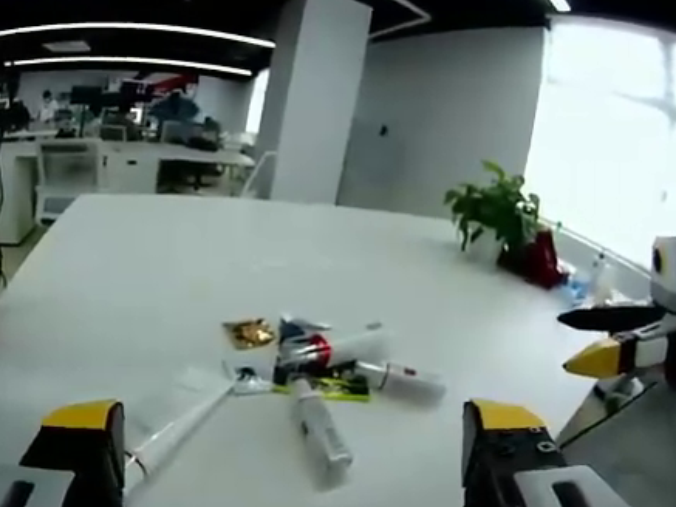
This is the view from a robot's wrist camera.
Q1. Compare the depth of pixel x=218, y=442 and pixel x=548, y=99; which is closer to the camera?
(1) pixel x=218, y=442 (2) pixel x=548, y=99
A1. (1) pixel x=218, y=442

Q2. Say which is more distant from the camera: pixel x=509, y=70 or pixel x=146, y=59.
(1) pixel x=146, y=59 (2) pixel x=509, y=70
A2. (1) pixel x=146, y=59

Q3. Which is the more faraway one, pixel x=260, y=467 or pixel x=418, y=173?
(1) pixel x=260, y=467 (2) pixel x=418, y=173
A3. (2) pixel x=418, y=173

Q4. Pixel x=249, y=67 — depth?
(1) 81.2 feet (2) 178.6 feet (3) 36.9 feet (4) 16.8 feet
A4. (4) 16.8 feet

